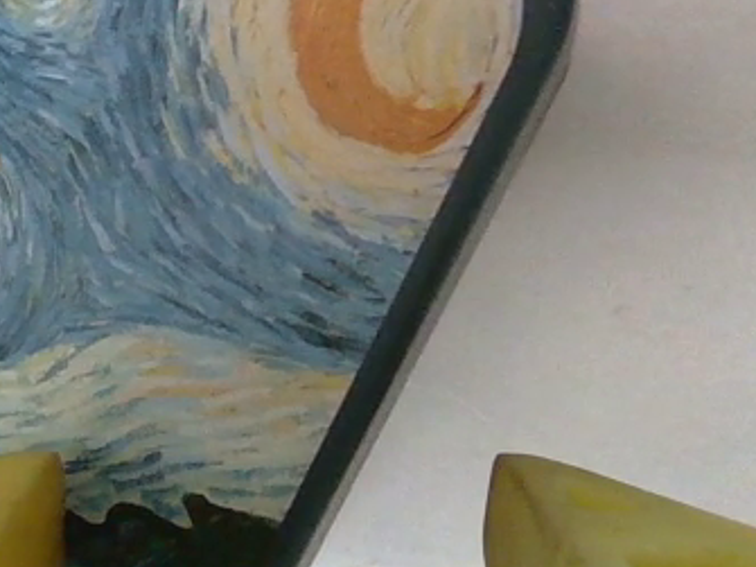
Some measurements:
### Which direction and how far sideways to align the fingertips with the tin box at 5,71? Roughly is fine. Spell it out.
left by one inch

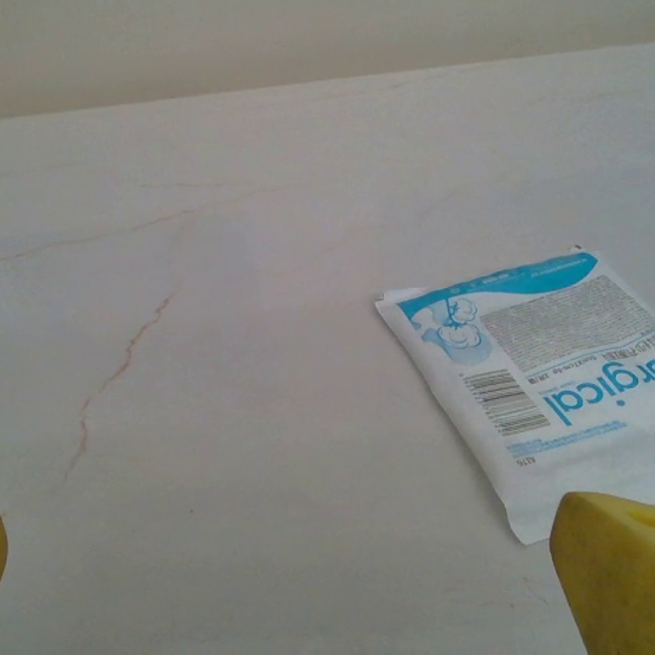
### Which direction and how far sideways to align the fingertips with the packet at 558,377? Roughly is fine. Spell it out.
right by four inches

